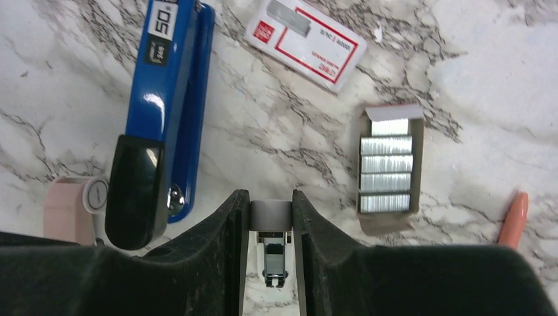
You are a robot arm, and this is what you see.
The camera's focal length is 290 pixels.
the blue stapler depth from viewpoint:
151 mm
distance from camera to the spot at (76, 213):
184 mm
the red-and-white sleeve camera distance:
170 mm
